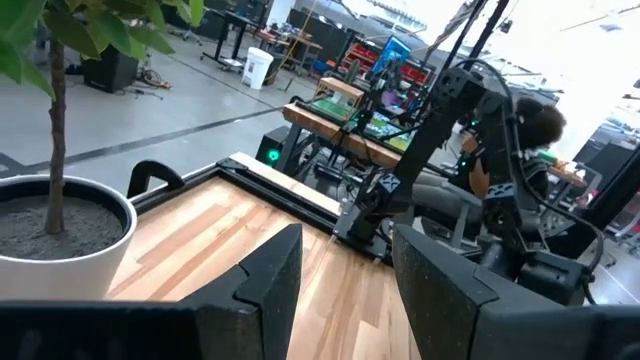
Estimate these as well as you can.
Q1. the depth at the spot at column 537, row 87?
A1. I'd estimate 460.8cm.

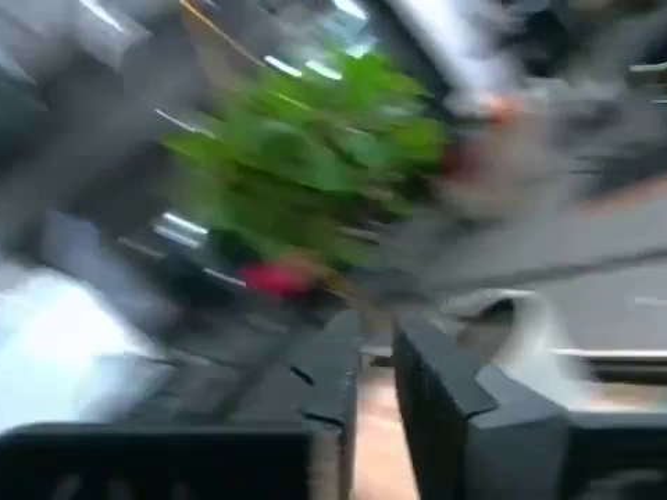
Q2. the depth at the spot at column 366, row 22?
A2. I'd estimate 278.9cm.

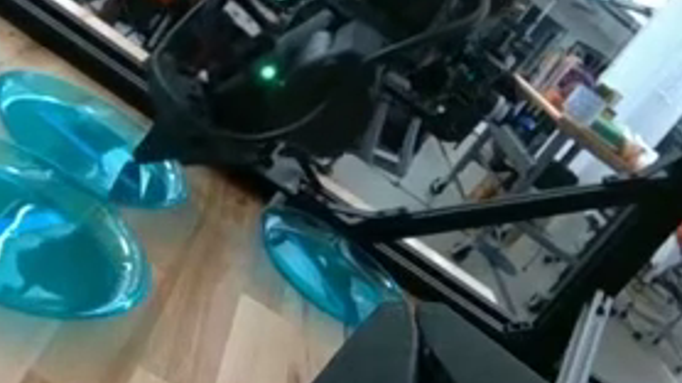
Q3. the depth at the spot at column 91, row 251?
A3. I'd estimate 47.8cm.

